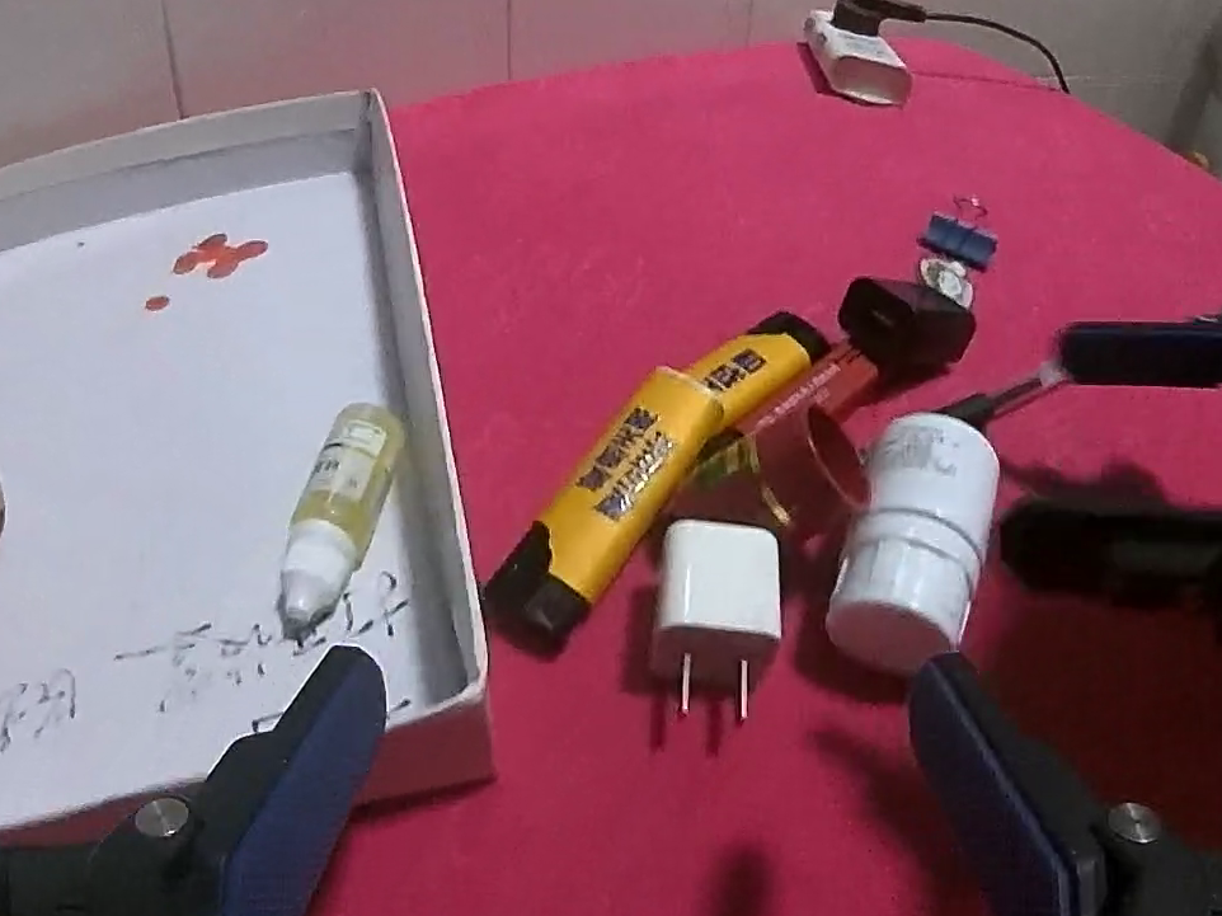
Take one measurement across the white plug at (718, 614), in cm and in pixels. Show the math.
Physical size ≈ 3.7 cm
Endpoints: (710, 688), (728, 524)
Size in pixels = sqrt((728 - 710)^2 + (688 - 524)^2) = 165 px
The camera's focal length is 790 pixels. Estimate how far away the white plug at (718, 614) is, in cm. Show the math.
Depth = focal length * physical size / size in pixels = 790 * 3.7 / 165 = 17.7 cm
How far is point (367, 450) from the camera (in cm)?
18.9
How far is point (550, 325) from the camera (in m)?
0.262
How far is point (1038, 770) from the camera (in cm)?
7.5
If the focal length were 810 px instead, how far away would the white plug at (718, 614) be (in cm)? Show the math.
Depth = focal length * physical size / size in pixels = 810 * 3.7 / 165 = 18.2 cm
